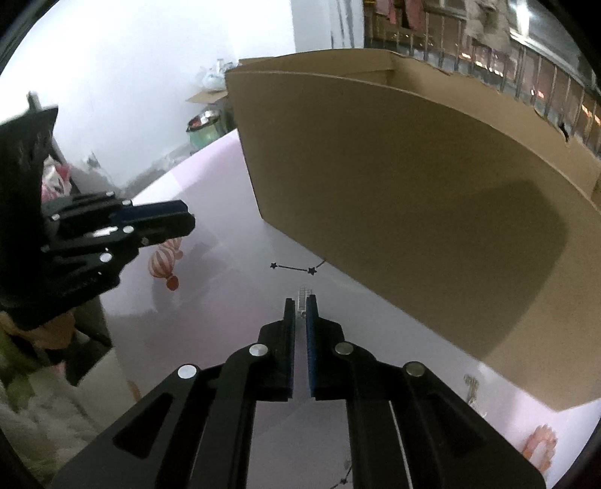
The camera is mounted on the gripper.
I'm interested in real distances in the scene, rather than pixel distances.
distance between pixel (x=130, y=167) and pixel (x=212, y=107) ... 68.3 centimetres.
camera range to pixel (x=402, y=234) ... 8.5 centimetres.
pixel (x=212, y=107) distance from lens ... 104.5 centimetres.
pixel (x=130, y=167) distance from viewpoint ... 115.1 centimetres.
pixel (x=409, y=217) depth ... 7.7 centimetres.
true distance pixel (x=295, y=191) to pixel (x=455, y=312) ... 10.4 centimetres.
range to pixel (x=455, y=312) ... 8.8 centimetres.
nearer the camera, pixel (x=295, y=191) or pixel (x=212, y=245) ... Pixel (x=295, y=191).
